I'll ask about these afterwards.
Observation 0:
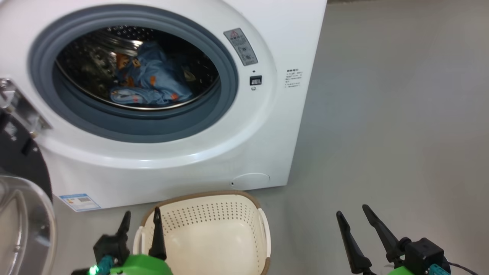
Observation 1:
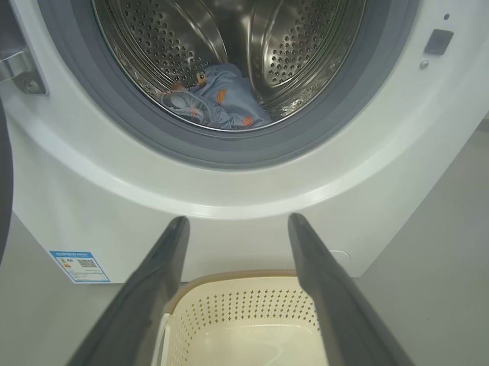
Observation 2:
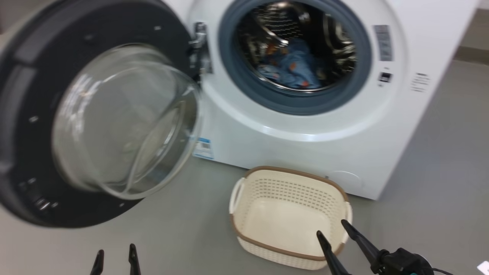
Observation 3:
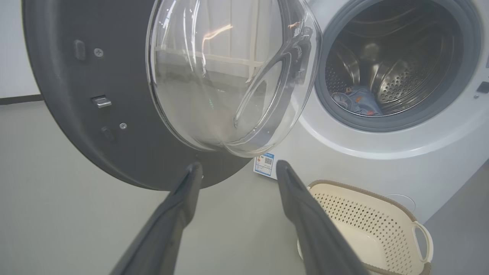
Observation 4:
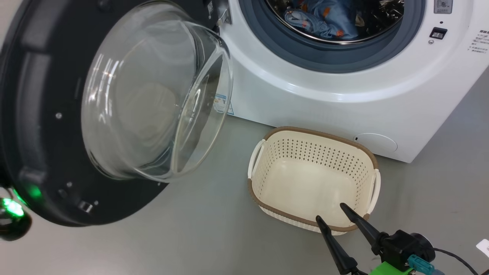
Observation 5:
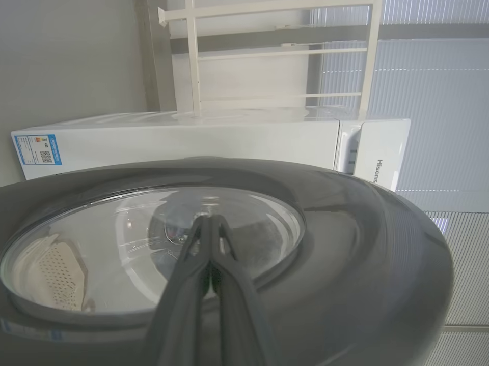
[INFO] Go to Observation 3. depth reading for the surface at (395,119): 46.4 centimeters
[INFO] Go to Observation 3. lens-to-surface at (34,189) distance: 61.3 centimeters
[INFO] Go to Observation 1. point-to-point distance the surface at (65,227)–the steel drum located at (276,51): 49.0 centimeters
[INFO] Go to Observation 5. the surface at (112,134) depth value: 45.3 centimeters
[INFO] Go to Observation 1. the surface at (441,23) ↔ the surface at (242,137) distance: 22.9 centimeters
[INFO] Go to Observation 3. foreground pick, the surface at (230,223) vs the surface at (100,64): The surface at (100,64)
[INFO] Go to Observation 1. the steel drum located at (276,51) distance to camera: 51.0 centimeters
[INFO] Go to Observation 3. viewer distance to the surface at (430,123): 42.8 centimeters
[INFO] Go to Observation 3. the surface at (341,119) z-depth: 51.3 centimeters
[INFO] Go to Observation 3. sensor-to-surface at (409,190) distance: 50.6 centimeters
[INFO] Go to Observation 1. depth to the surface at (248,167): 31.6 centimeters
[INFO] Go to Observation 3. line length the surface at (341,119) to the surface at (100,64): 52.8 centimeters
